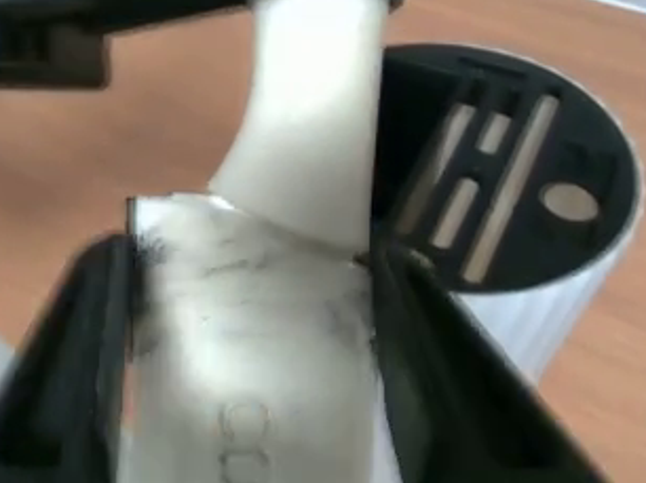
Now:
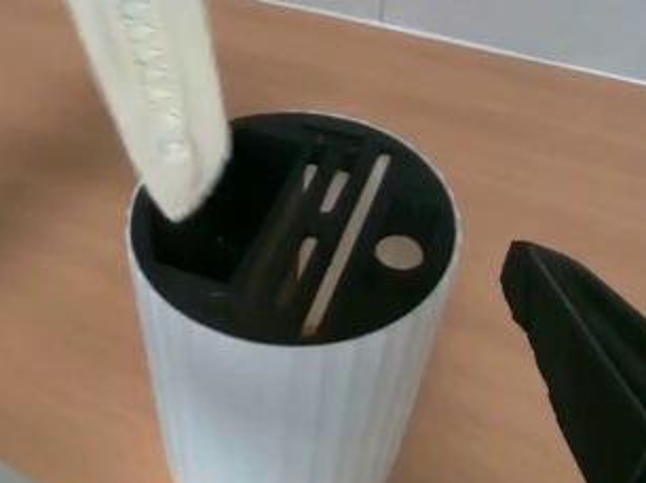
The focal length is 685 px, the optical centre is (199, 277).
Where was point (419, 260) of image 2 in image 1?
[593, 211]
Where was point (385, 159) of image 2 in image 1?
[550, 100]
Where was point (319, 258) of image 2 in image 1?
[480, 201]
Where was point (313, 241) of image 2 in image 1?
[472, 183]
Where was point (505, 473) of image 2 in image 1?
[624, 454]
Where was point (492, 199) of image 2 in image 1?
hidden
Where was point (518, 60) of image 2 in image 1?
out of view
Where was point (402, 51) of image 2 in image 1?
[518, 2]
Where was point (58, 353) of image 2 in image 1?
hidden
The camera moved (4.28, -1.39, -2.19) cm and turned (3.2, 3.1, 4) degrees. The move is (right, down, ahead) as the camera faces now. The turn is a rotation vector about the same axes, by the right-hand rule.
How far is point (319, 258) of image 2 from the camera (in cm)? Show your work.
In image 1: (480, 201)
Lens distortion: small
With the camera's turn undone = (480, 201) rotated by (-3.2, -3.1, -4) degrees = (432, 223)
Disparity in x = 432 - 319 = 113 px
Pixels from centre = 432 - 199 = 233 px
Depth = (focal length * move right - pixels from centre * move ahead) / disparity = (685 * 4.28 - 233 * (-2.19)) / 113 = (2931.8 - (-510.27)) / 113 = 3442.07 / 113 = 30.5 cm
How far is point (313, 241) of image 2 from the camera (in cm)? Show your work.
In image 1: (472, 183)
Lens distortion: small
With the camera's turn undone = (472, 183) rotated by (-3.2, -3.1, -4) degrees = (423, 206)
Disparity in x = 423 - 313 = 110 px
Pixels from centre = 423 - 199 = 224 px
Depth = (focal length * move right - pixels from centre * move ahead) / disparity = (685 * 4.28 - 224 * (-2.19)) / 110 = (2931.8 - (-490.56)) / 110 = 3422.36 / 110 = 31.1 cm
